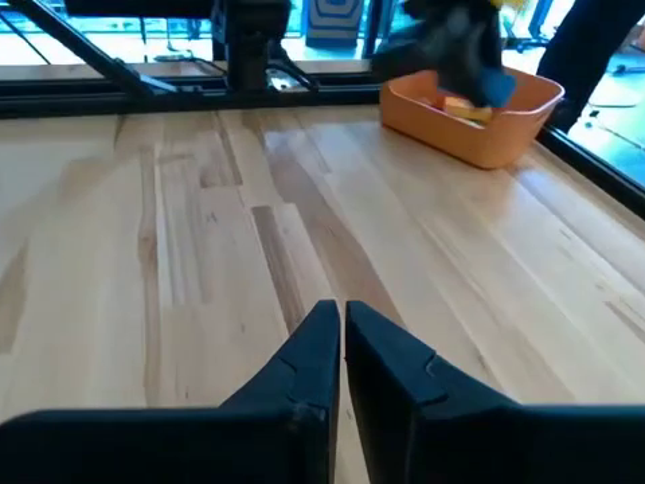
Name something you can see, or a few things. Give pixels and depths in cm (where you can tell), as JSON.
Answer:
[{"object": "orange bin", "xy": [472, 118]}, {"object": "blue block", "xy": [491, 86], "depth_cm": 35.0}]

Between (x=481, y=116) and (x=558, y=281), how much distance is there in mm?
258

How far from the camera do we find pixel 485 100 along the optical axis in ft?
1.156

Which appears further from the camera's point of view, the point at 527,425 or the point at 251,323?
the point at 251,323

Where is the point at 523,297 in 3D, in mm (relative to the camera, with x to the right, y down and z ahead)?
(165, 46, 367)

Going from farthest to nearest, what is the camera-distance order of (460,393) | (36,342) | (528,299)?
(528,299) > (36,342) > (460,393)

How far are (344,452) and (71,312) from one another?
8.26 inches

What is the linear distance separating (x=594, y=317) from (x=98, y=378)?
0.370 m

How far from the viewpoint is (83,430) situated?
0.114 ft

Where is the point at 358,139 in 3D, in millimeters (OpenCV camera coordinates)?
(44, -128, 549)

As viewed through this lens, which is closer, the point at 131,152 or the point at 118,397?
the point at 118,397

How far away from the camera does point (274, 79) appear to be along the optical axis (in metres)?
0.610

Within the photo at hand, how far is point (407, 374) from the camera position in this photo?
0.225 feet

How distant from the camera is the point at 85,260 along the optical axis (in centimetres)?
34.3

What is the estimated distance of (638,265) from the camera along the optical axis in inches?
16.35

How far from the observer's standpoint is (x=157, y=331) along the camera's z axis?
0.981 feet

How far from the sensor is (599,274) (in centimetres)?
39.9

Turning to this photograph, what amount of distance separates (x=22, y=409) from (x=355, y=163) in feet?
1.259
